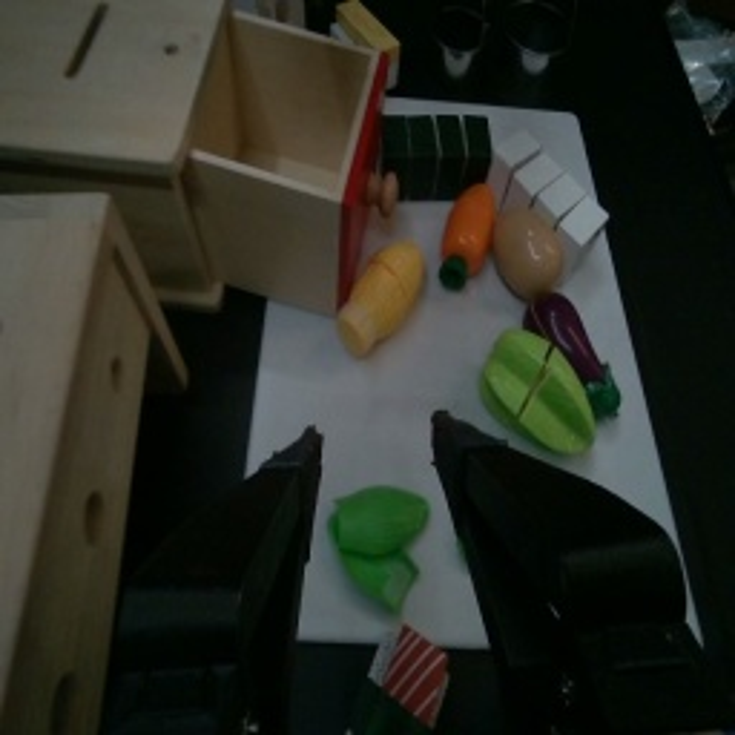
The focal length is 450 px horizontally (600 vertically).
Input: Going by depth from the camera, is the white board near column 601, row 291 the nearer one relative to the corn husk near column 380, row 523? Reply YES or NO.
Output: NO
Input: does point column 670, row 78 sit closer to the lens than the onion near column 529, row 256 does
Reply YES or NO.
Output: NO
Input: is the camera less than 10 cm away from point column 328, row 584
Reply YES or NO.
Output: NO
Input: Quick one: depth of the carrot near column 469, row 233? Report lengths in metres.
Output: Roughly 0.335 m from the viewpoint.
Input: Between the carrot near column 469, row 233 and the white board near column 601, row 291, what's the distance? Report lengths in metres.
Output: That's roughly 0.113 m.
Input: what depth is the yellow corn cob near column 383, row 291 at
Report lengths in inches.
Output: Roughly 12.1 in from the viewpoint.
